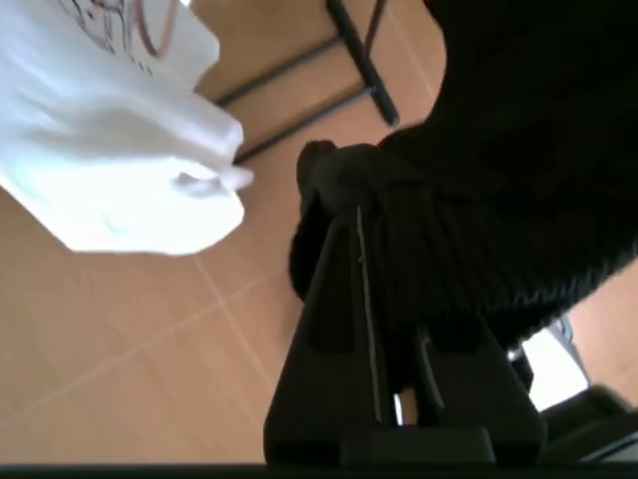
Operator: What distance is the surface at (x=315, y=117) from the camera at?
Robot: Approximately 1.23 meters.
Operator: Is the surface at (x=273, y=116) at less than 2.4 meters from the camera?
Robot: Yes.
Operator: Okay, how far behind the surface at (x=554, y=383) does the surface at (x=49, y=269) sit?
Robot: 0.23 meters.
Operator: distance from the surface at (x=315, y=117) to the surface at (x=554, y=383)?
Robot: approx 0.93 meters
